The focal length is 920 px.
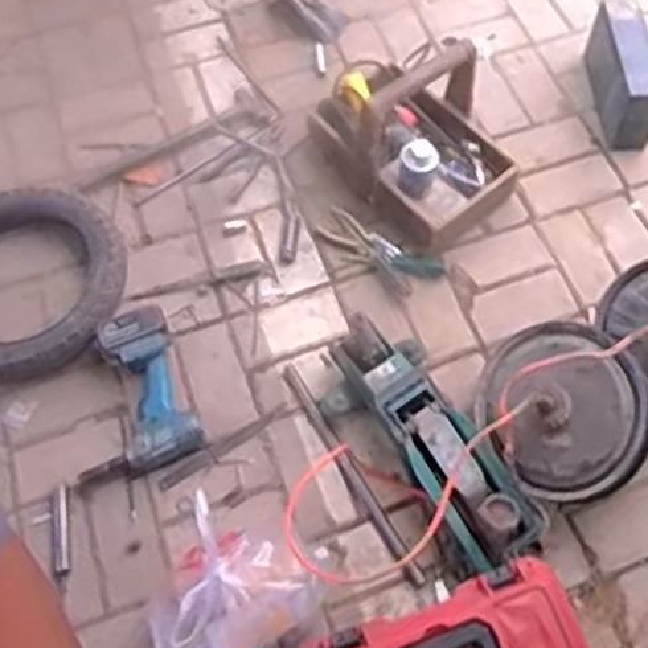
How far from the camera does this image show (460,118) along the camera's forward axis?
1666 mm

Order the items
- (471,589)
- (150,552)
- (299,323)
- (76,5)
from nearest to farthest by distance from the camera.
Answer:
(471,589) → (150,552) → (299,323) → (76,5)

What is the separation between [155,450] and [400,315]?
1.453 feet

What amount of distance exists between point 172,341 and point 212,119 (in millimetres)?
457

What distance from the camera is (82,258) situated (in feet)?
5.259

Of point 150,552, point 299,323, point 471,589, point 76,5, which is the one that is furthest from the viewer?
point 76,5

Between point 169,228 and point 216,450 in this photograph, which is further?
point 169,228

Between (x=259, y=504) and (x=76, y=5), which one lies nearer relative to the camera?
(x=259, y=504)

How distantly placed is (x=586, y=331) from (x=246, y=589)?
0.609 metres

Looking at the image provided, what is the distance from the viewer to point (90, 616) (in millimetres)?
1379

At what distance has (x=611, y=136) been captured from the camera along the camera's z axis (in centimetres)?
166.9

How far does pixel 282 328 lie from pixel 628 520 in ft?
2.013

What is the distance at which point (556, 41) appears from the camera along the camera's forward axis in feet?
6.013

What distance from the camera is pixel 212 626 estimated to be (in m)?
1.241

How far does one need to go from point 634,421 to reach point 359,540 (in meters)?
0.437

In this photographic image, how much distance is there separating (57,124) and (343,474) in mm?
863

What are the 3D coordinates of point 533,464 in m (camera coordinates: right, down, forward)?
(0.305, 0.198, 1.381)

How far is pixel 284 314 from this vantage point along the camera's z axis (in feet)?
5.175

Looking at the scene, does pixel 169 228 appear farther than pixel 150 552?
Yes

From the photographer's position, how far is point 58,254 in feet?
5.266

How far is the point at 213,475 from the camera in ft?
4.808

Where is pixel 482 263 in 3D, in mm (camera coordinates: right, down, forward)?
(276, -108, 1607)

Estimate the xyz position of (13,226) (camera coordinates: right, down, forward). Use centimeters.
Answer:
(-53.8, -17.2, 160.1)
